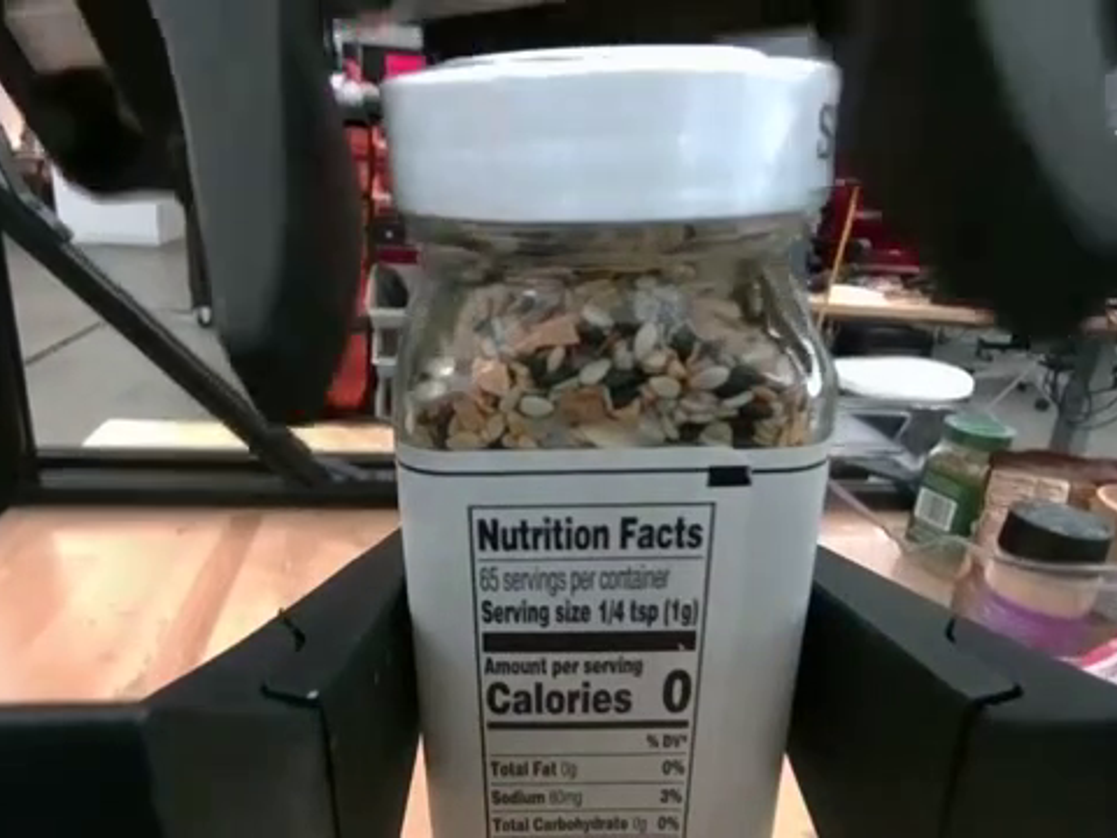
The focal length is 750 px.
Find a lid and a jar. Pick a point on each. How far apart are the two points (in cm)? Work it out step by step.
Lid: pixel (594, 131), depth ≈ 5.8 cm
Jar: pixel (610, 173), depth ≈ 5.9 cm
Difference in the image plane ≈ 0.3 cm
Depth difference = 5.9 − 5.8 = 0.1 cm
Straight-line distance = √(difference in the image plane² + depth difference²) = √(0.3² + 0.1²) = 0.3 cm
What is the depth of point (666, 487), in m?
0.07
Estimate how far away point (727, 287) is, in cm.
6.5
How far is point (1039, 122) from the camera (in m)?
0.06
